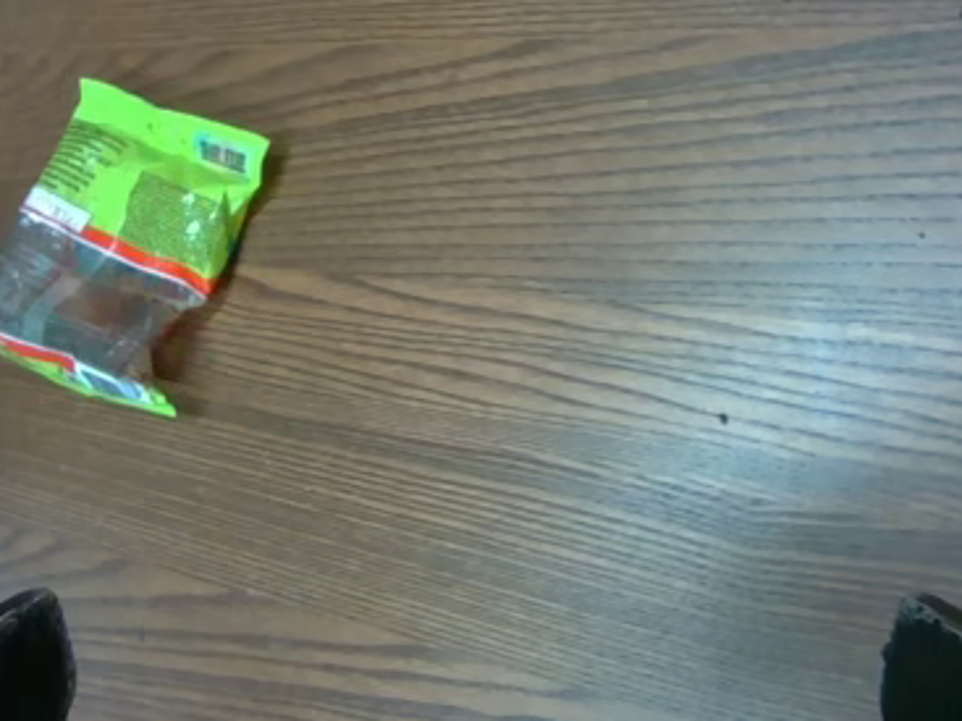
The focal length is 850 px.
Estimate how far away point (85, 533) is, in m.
0.47
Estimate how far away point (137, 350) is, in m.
0.42
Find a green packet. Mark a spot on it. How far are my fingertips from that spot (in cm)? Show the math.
Where the fingertips would meet: at (470, 638), depth ≈ 9.5 cm
Green packet: at (108, 260), depth ≈ 43.6 cm
Ahead = object depth - fingertip depth = 43.6 - 9.5 = 34.1 cm
Right of the fingertips ≈ -18.6 cm
Down from the fingertips ≈ -6.9 cm
Total distance = √(ahead² + right² + down²) = √(34.1² + (-18.6)² + (-6.9)²) = 39.5 cm
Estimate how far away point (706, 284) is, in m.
0.36
